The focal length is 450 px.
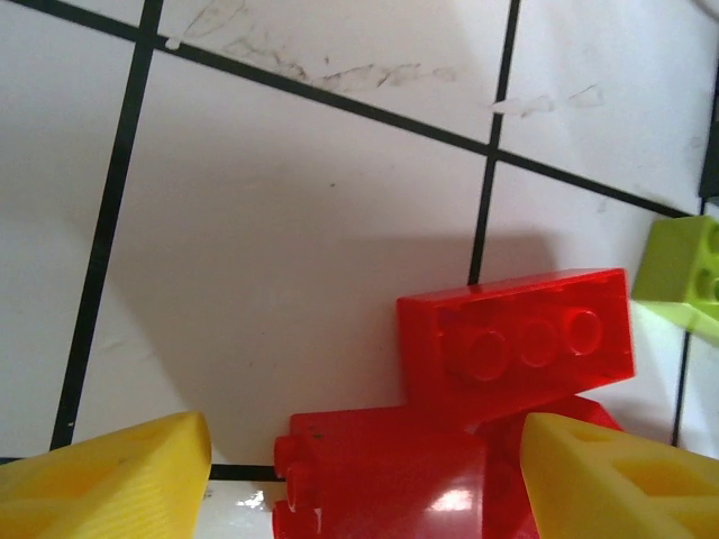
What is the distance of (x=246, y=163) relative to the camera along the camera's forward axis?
0.112m

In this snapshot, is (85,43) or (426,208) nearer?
(85,43)

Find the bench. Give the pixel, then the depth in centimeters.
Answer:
[281,225], 11.5 centimeters

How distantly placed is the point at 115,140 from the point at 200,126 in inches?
0.77

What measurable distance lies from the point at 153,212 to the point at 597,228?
14.0 centimetres

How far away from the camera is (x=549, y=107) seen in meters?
0.145

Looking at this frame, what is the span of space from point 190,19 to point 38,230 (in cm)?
6.1

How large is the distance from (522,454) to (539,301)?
42mm

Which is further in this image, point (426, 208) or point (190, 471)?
point (426, 208)

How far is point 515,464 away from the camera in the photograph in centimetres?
11.3

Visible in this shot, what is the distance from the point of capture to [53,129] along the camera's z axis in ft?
0.319

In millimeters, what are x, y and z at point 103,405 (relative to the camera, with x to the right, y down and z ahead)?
(-58, 31, 101)

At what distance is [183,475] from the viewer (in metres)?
0.082

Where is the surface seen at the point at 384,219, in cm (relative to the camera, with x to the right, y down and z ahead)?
(0.8, -1.5, 12.5)

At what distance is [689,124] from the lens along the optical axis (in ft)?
0.554

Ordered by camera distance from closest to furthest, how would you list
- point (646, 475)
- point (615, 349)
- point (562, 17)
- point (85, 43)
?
1. point (646, 475)
2. point (85, 43)
3. point (615, 349)
4. point (562, 17)

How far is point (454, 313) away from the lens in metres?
0.111

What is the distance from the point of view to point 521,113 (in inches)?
5.57
